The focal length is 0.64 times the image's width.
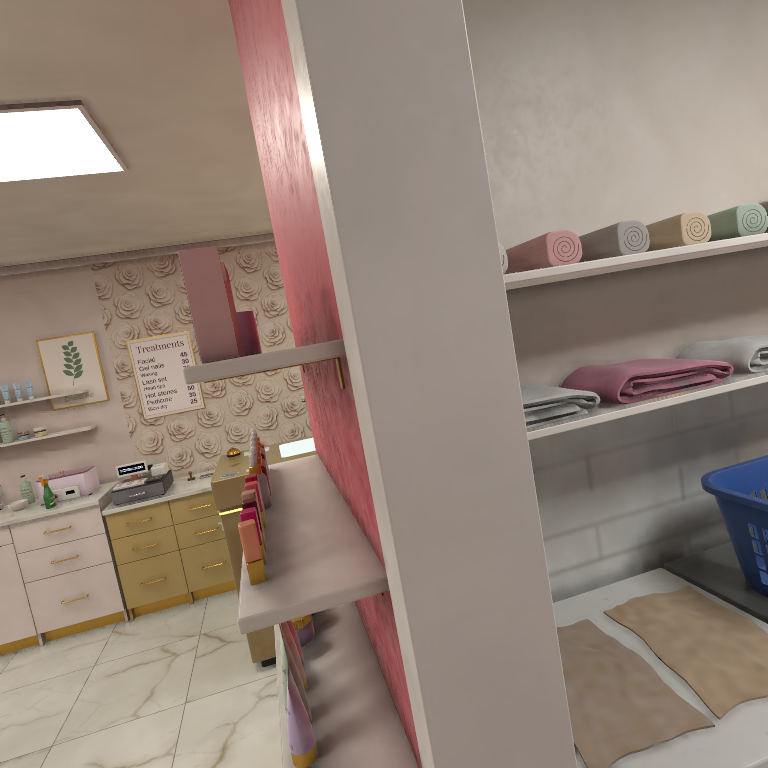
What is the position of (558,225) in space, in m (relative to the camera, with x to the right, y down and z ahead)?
(0.458, -0.416, 1.324)

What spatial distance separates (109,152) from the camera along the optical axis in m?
2.03

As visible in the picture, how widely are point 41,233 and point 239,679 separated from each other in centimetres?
275.4

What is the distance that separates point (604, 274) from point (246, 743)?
2.34m

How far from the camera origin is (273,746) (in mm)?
2125

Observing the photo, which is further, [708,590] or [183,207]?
[183,207]

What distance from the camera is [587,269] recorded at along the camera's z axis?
1036 millimetres

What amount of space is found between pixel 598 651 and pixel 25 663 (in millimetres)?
3566

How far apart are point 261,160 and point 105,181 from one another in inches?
63.71

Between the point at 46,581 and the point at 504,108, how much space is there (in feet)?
12.34

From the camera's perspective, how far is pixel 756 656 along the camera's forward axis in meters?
1.02

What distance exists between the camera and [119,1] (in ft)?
4.12

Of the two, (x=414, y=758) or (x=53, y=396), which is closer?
(x=414, y=758)

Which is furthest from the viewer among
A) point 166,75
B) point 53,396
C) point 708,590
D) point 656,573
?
point 53,396

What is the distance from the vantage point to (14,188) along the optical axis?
2.27 metres

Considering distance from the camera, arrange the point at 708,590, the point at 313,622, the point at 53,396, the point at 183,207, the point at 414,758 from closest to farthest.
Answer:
1. the point at 414,758
2. the point at 313,622
3. the point at 708,590
4. the point at 183,207
5. the point at 53,396

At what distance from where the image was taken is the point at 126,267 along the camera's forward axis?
3.76 meters

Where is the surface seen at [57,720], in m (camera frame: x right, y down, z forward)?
(-1.646, 1.696, 2.540)

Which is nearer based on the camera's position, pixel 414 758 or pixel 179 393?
pixel 414 758

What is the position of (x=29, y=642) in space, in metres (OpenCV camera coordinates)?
(-2.344, 1.709, 3.332)

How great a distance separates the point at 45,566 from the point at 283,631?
3.32 meters

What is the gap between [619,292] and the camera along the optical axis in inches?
54.31

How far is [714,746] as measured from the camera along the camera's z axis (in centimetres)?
84.8
